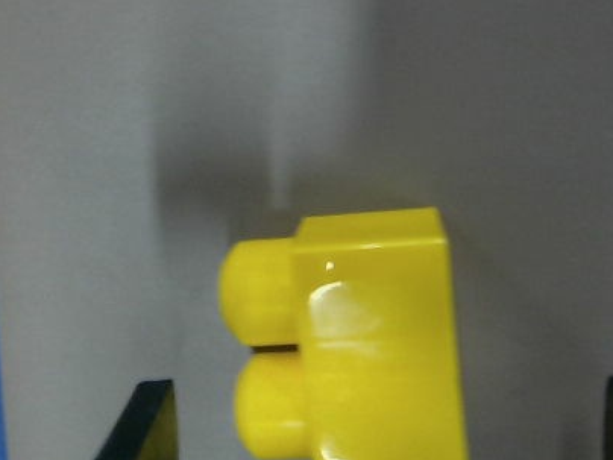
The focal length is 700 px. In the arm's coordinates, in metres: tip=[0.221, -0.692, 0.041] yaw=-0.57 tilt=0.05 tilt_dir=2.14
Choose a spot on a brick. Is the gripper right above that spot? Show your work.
Brick: at (360, 352)
Where the gripper would land: (393, 376)
Offset right in the picture ≈ -0.007 m
Offset up in the picture ≈ 0.006 m
Picture right, in the arm's axes = (cos(yaw), sin(yaw)) = (cos(-0.57), sin(-0.57)) = (0.842, -0.540)
Picture up, in the arm's axes = (-sin(yaw), cos(yaw)) = (0.540, 0.842)
Move = offset right · picture right + offset up · picture up = -0.007 · (0.842, -0.540) + 0.006 · (0.540, 0.842) = (-0.003, 0.009) m
New position = tip + move = (0.221, -0.692) + (-0.003, 0.009) = (0.218, -0.683) m
Distance to move = √((-0.003)² + 0.009²) = 0.009 m
Lined up (within 0.02 m)? 0.009 < 0.02, so yes
